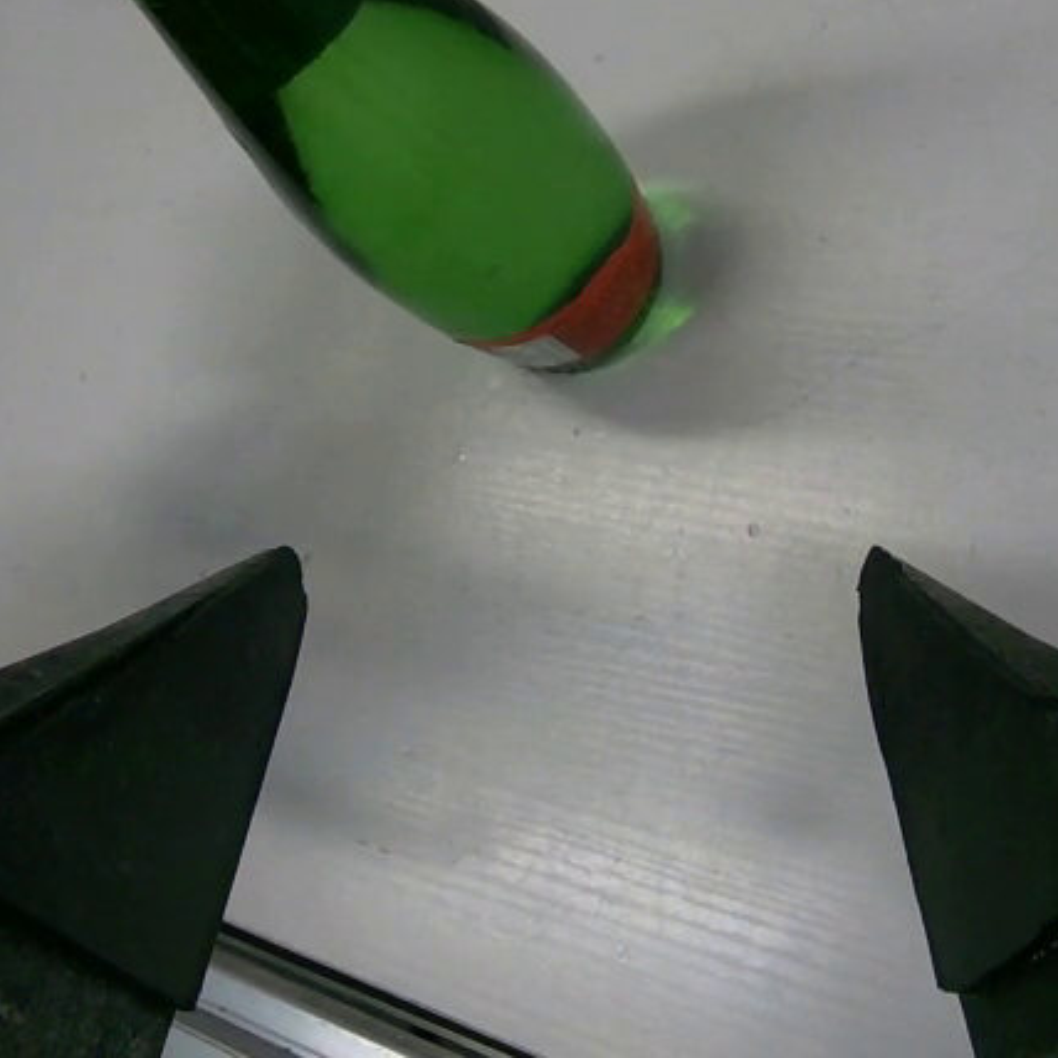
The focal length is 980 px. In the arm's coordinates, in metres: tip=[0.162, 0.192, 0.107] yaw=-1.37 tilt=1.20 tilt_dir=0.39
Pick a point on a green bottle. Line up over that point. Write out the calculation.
Green bottle: pixel (411, 129)
Where the gripper would land: (779, 641)
Offset right in the picture ≈ -0.034 m
Offset up in the picture ≈ 0.088 m
Picture right, in the arm's axes = (cos(yaw), sin(yaw)) = (cos(-1.37), sin(-1.37)) = (0.199, -0.980)
Picture up, in the arm's axes = (-sin(yaw), cos(yaw)) = (0.980, 0.199)
Move = offset right × picture right + offset up × picture up = -0.034 × (0.199, -0.980) + 0.088 × (0.980, 0.199) = (0.079, 0.051) m
Goal = tip + move = (0.162, 0.192) + (0.079, 0.051) = (0.241, 0.243) m
Distance to move = √(0.079² + 0.051²) = 0.094 m
Lined up to begin with (within 0.02 m)? 0.094 ≥ 0.02, so no
